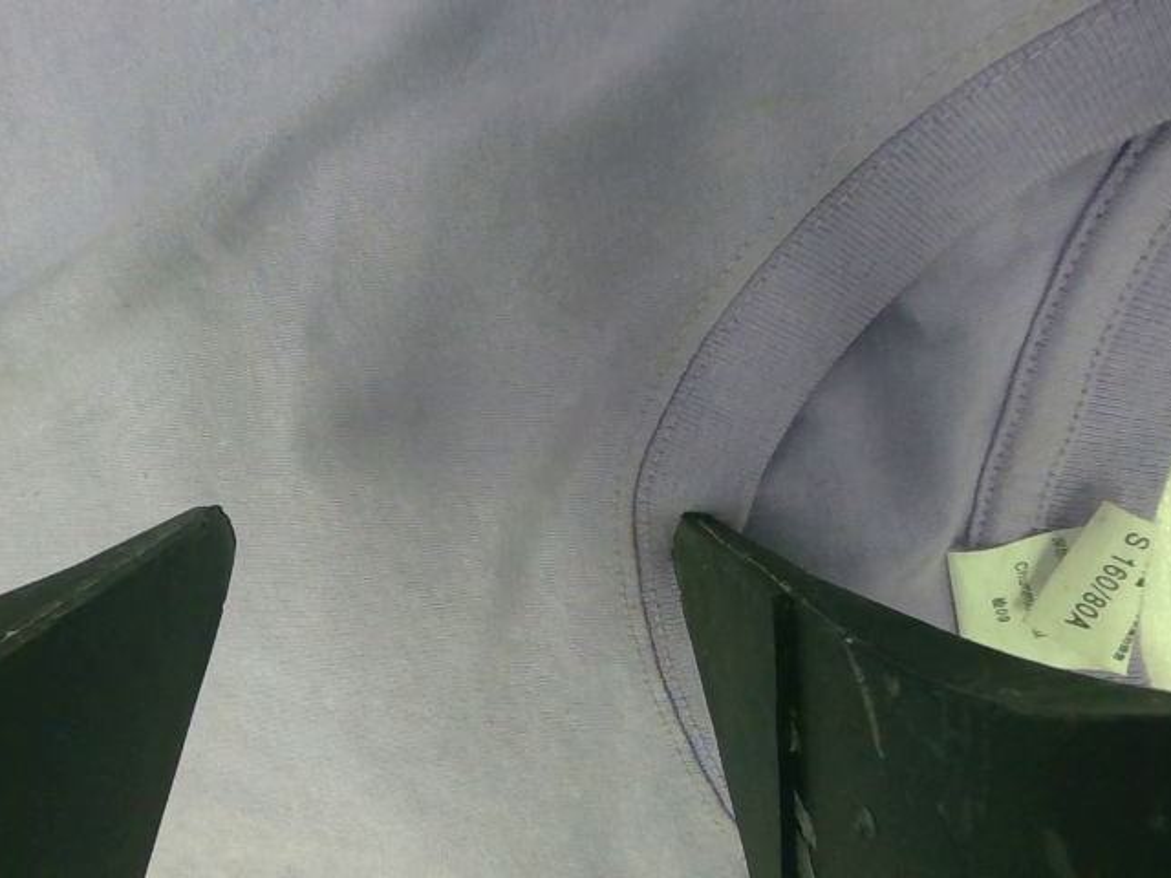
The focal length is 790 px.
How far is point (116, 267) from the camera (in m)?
0.171
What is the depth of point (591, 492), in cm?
15.5
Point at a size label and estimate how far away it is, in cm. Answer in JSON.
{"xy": [1085, 608], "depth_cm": 13.1}
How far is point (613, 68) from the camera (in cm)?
13.0
